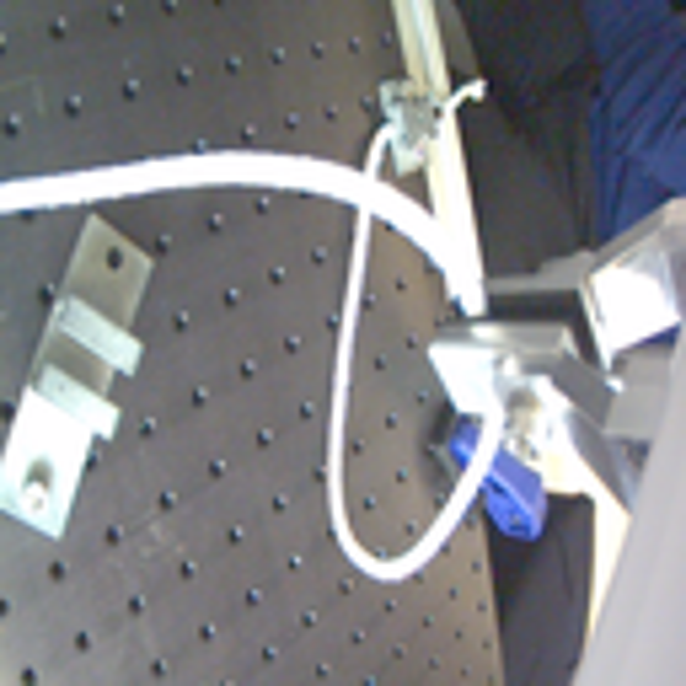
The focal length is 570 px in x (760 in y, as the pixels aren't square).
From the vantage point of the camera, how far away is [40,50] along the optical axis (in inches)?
7.36

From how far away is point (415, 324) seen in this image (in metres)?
0.312

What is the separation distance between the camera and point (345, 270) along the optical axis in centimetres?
28.2

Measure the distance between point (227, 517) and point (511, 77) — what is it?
66.0 cm

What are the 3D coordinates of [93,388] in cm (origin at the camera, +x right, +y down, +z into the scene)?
(-9.2, 1.2, 20.0)

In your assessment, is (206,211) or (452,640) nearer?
(206,211)

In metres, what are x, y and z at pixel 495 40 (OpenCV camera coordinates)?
(0.218, -0.323, 0.737)

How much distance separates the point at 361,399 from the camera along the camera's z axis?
0.950ft

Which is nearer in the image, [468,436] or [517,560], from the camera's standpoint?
[468,436]

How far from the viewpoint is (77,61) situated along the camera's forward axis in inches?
7.73

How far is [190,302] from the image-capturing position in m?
0.230

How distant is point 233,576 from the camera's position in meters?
0.243

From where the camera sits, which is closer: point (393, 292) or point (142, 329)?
point (142, 329)

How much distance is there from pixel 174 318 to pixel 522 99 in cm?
64.4

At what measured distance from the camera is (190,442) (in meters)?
0.230

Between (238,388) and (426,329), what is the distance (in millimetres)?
120

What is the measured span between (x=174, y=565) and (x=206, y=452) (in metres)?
0.038

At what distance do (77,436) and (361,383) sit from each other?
14.3 centimetres

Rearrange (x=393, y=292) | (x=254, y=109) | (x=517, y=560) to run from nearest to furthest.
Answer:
(x=254, y=109), (x=393, y=292), (x=517, y=560)

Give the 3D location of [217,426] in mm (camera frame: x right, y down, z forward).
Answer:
(-52, 25, 238)

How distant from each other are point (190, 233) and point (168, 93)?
0.148 feet

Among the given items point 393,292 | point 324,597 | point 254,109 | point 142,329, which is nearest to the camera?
point 142,329

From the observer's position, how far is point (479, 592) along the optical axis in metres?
0.358
